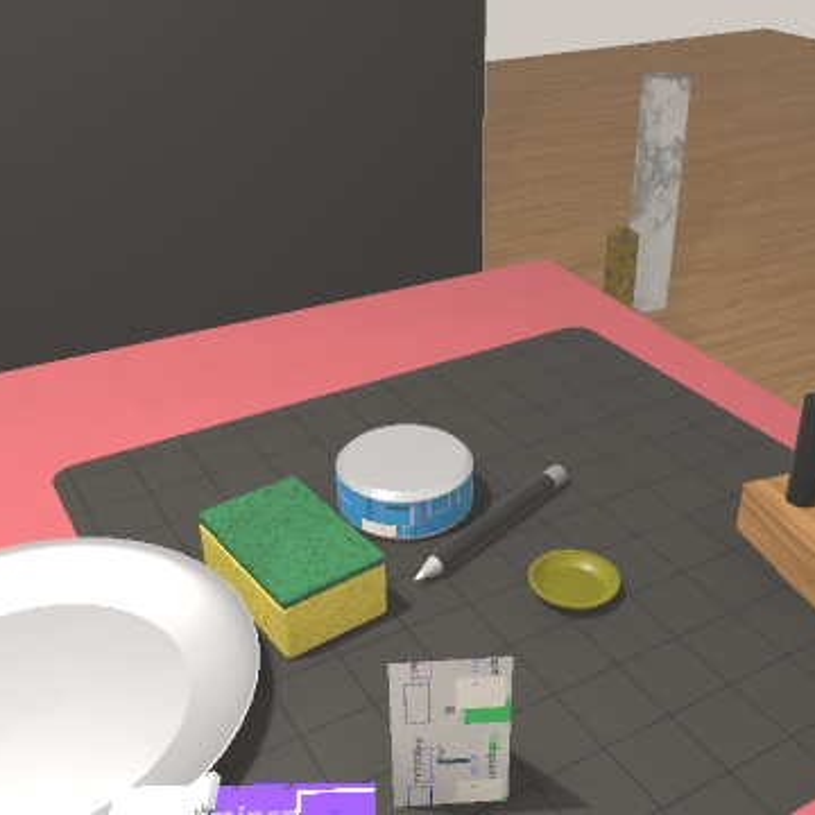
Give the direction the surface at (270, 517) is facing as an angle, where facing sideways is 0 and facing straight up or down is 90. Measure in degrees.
approximately 90 deg
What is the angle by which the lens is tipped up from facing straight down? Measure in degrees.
approximately 60 deg
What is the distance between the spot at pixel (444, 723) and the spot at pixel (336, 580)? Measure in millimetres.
approximately 121 mm
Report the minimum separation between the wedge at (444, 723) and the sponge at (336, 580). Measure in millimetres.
approximately 79 mm
